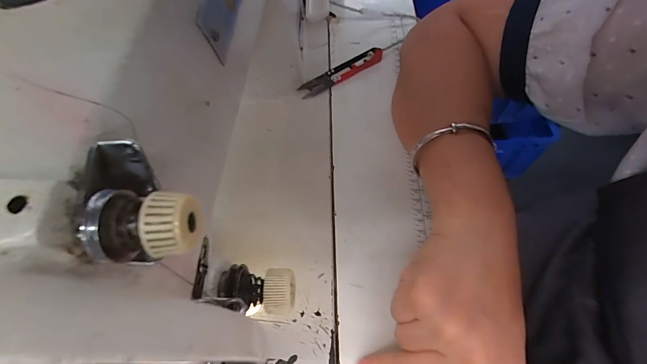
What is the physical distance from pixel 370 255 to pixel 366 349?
0.240ft

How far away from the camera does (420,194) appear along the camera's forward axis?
30.5cm

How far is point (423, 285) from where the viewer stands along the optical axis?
18.5cm

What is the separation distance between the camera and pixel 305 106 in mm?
370

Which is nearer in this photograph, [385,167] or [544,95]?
[544,95]

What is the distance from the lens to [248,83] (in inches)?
13.47

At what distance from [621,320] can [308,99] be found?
1.163ft

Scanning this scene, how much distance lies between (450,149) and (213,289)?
0.186 meters

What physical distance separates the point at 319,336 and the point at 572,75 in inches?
10.53

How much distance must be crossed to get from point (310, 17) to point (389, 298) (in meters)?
0.284

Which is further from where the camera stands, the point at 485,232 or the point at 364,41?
the point at 364,41

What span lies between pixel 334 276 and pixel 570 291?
0.865ft

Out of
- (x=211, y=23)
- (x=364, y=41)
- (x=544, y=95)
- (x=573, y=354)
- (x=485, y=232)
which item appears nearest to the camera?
(x=211, y=23)

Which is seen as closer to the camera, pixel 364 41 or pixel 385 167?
pixel 385 167

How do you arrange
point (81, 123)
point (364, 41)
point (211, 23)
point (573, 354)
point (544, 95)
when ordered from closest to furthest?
point (81, 123)
point (211, 23)
point (544, 95)
point (573, 354)
point (364, 41)

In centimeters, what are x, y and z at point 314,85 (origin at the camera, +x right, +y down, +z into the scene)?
(-1.0, -11.1, 37.8)

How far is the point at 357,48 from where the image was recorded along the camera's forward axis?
412 mm

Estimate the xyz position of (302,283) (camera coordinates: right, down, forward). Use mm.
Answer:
(-17, 85, 275)

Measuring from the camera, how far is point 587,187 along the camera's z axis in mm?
495

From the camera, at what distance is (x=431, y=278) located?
0.614 ft

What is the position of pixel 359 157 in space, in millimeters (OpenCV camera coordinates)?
(36, -25, 326)

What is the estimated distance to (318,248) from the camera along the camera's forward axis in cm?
29.2

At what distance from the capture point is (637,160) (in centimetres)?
23.9
